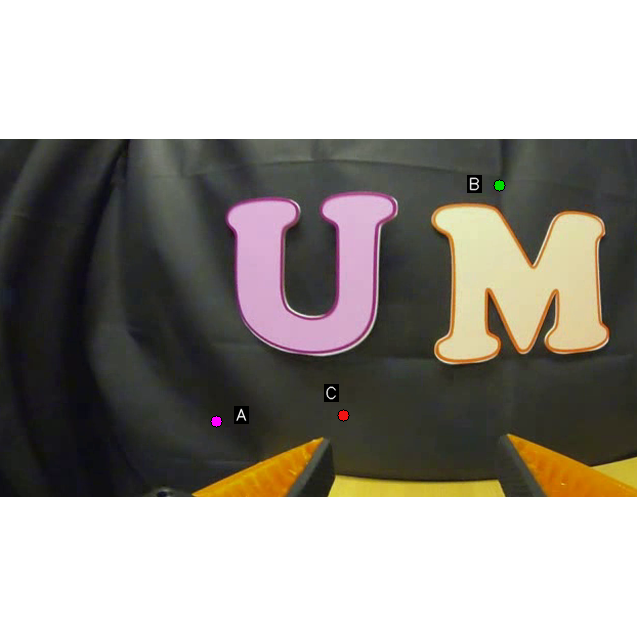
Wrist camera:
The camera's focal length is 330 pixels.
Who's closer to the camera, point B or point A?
point B
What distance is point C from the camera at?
55.7 centimetres
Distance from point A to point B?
74.4 centimetres
